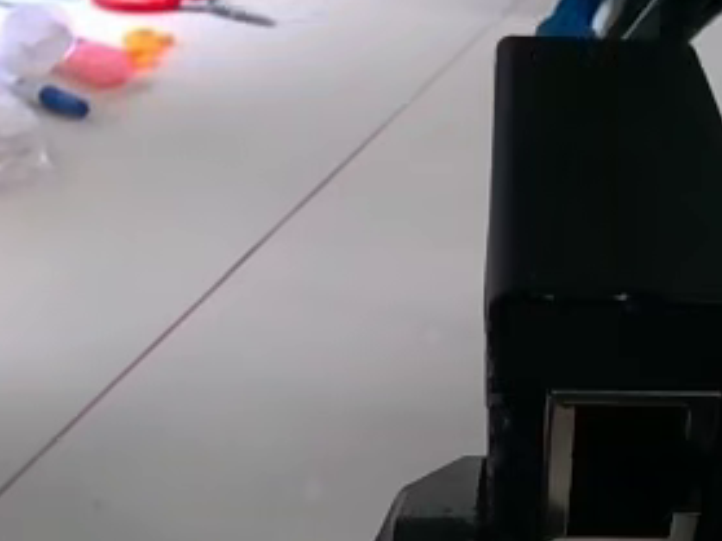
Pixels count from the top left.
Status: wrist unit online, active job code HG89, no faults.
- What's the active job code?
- It's HG89.
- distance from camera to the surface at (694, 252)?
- About 0.073 metres
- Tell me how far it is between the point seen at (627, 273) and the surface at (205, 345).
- About 0.338 metres
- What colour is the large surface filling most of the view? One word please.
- White
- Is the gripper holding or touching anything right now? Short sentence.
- I can't tell from this view, since no gripper fingers are clearly visible closing on anything.
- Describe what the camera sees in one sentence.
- A white surface with a thin dark diagonal line, some small colourful items and a red-handled tool at the top left, and a large black part with a square metal-rimmed opening on the right.
